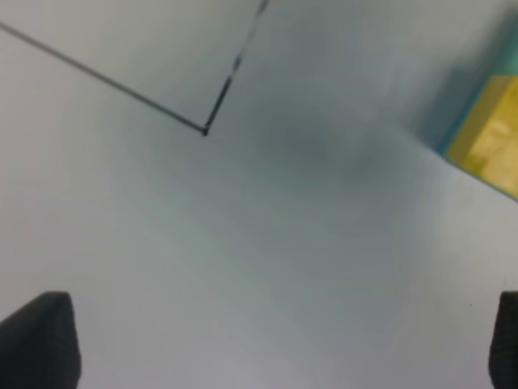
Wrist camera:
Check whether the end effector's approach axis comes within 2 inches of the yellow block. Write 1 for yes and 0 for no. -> 0
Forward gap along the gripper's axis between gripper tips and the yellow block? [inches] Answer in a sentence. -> Looking down the gripper's axis, the fingertips are behind the yellow block by 3.9 inches.
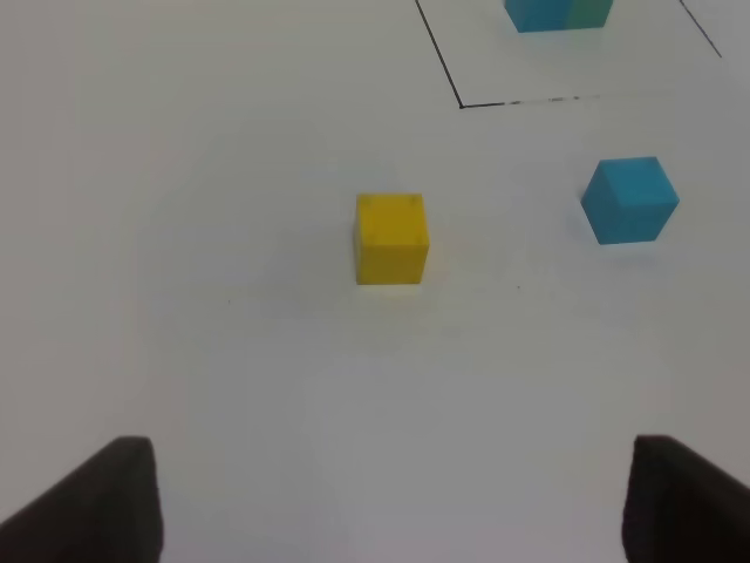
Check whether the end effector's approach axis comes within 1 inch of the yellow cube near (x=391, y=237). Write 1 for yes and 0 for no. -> 0
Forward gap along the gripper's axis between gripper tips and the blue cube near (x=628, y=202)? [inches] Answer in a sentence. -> Looking down the gripper's axis, the fingertips are behind the blue cube near (x=628, y=202) by 12.9 inches.
